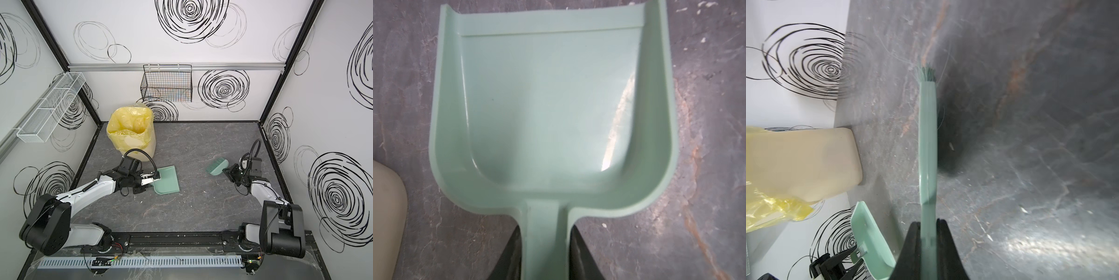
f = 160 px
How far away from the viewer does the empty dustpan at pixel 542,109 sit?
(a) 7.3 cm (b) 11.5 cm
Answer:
(b)
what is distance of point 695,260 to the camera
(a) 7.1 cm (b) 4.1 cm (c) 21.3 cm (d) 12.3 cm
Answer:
(d)
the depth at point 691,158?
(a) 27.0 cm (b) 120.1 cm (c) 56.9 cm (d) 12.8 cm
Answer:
(d)
